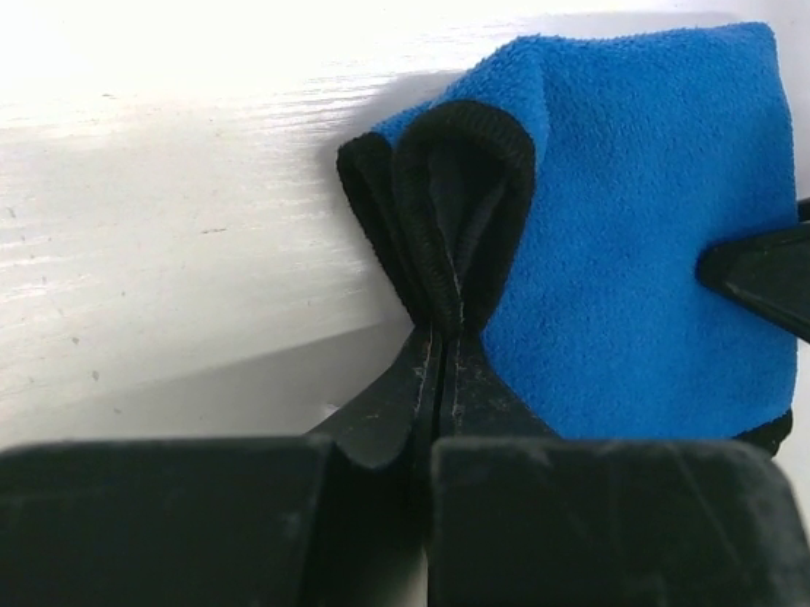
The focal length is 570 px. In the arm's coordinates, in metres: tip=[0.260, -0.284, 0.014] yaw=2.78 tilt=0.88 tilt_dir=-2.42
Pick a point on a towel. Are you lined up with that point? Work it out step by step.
Towel: pixel (477, 205)
Going straight down, the gripper lands at: (438, 329)
Error right in the picture ~ -0.002 m
Error up in the picture ~ 0.033 m
Picture right, in the arm's axes = (cos(yaw), sin(yaw)) = (cos(2.78), sin(2.78)) = (-0.935, 0.354)
Picture up, in the arm's axes = (-sin(yaw), cos(yaw)) = (-0.354, -0.935)
Move = error right * picture right + error up * picture up = -0.002 * (-0.935, 0.354) + 0.033 * (-0.354, -0.935) = (-0.010, -0.032) m
New position = tip + move = (0.260, -0.284) + (-0.010, -0.032) = (0.250, -0.316) m
Distance to move = sqrt((-0.010)**2 + (-0.032)**2) = 0.034 m
Lined up (within 0.02 m)? 0.034 >= 0.02, so no
